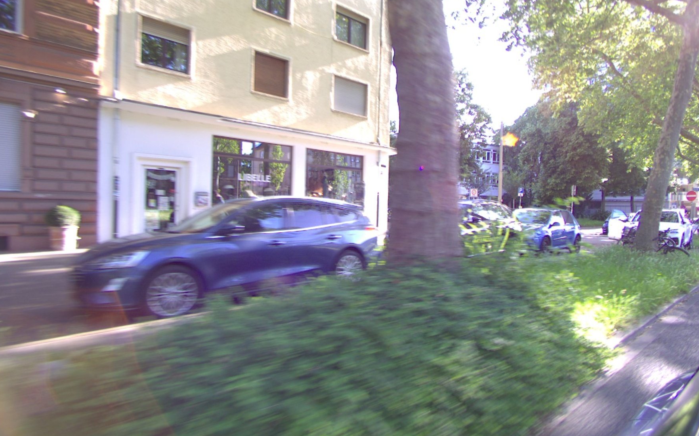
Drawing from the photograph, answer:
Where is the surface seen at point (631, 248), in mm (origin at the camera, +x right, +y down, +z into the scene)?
(7323, 758, 10442)

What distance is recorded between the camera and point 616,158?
47047 mm

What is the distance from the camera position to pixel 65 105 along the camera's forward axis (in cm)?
1032

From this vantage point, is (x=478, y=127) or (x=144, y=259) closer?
(x=144, y=259)

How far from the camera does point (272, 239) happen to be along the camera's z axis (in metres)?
5.32

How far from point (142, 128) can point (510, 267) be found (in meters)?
10.8

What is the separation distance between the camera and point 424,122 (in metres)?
4.07

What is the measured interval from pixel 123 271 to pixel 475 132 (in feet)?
103

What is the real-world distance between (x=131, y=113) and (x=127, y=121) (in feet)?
0.82

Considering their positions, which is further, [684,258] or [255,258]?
[684,258]

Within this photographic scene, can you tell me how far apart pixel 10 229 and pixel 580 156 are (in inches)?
1700

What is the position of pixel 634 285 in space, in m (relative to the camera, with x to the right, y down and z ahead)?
(4.81, 1.10, 6.80)

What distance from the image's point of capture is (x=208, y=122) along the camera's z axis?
12.9m

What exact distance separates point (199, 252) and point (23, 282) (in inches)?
157

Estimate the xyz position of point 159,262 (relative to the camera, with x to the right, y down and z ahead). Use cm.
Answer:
(-213, 48, 436)

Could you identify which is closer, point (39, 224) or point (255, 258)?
point (255, 258)

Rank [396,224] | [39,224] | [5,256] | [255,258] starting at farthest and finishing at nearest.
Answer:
1. [39,224]
2. [5,256]
3. [255,258]
4. [396,224]

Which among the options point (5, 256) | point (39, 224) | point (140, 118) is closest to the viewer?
point (5, 256)

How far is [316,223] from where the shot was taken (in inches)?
236

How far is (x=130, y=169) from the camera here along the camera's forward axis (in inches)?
452

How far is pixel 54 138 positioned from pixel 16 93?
128cm

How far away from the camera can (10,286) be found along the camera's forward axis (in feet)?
19.9

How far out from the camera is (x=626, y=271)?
7.90 metres
